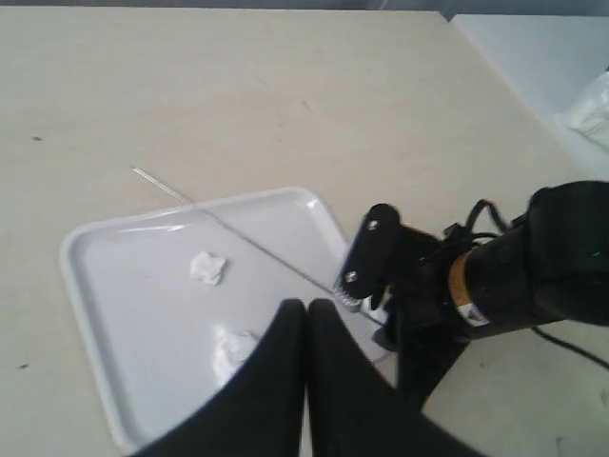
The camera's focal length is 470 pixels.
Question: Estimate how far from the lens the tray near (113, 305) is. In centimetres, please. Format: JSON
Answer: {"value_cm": 37.8}

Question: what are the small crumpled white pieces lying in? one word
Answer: tray

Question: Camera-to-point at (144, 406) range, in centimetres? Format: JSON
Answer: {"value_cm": 34.7}

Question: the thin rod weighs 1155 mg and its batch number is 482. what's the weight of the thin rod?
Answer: 1155 mg

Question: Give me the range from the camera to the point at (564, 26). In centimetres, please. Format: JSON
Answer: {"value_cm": 111.0}

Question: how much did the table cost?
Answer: can't tell the table's price from a photo.

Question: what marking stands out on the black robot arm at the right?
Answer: an orange-brown band

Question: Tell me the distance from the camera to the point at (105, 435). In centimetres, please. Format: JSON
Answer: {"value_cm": 33.0}

